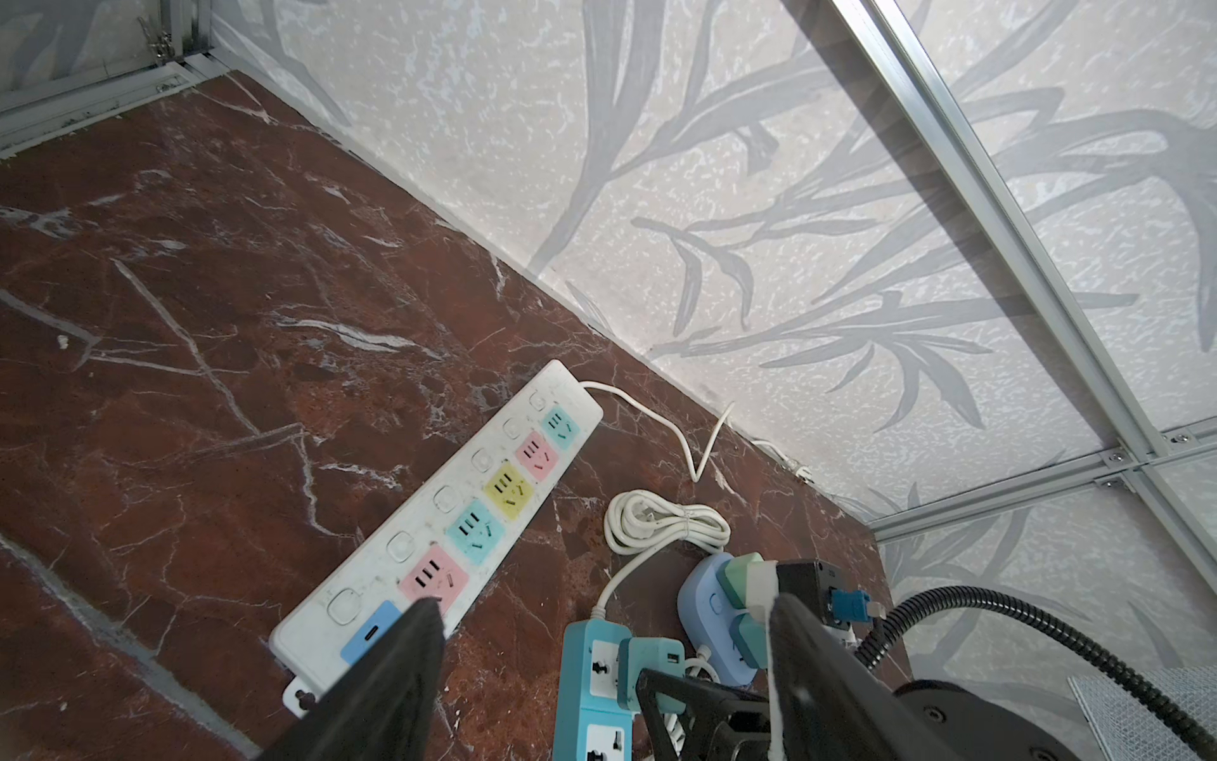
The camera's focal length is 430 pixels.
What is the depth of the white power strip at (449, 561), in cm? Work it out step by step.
Physical size ≈ 7.8 cm
Edge pixels: (398, 508), (479, 591)
Apparent size = √((479 − 398)² + (591 − 508)²) = 116 px
Depth = focal length × physical size ÷ apparent size = 430 × 7.8 ÷ 116 = 28.9 cm
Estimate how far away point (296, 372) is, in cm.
32.0
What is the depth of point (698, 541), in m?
0.478
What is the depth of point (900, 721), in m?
0.061
